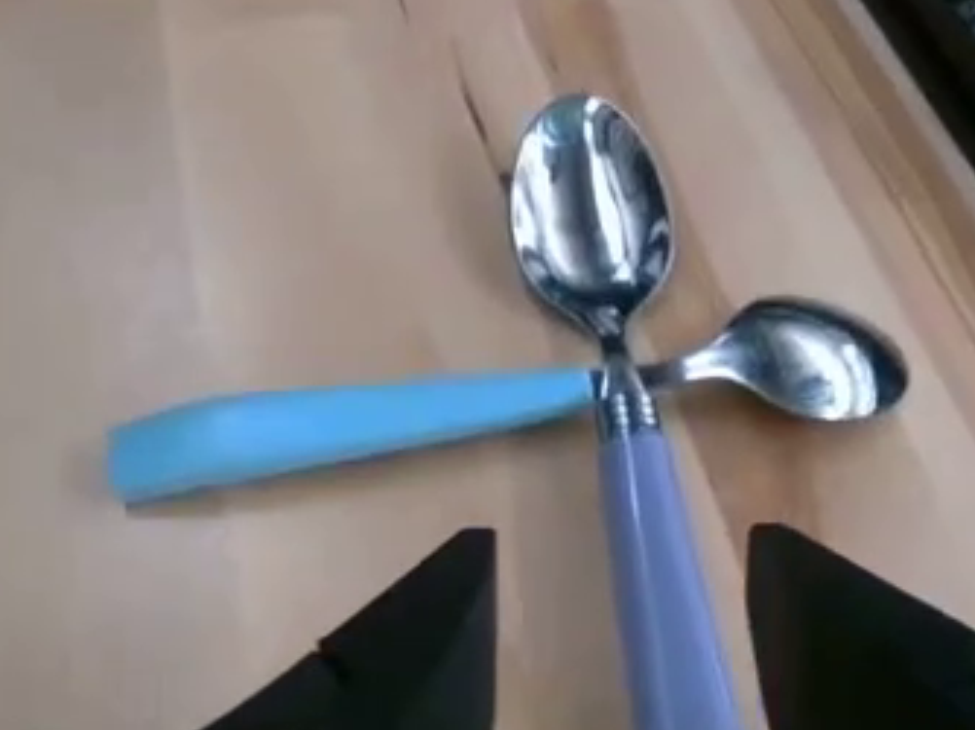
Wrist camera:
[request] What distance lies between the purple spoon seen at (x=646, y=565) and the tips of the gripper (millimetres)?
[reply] Around 52 millimetres to the purple spoon seen at (x=646, y=565).
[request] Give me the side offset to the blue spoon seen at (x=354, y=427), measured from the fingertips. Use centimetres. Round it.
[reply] Probably 4 centimetres left.
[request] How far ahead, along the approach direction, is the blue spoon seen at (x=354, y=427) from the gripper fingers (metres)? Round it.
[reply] That'd be 0.06 metres.
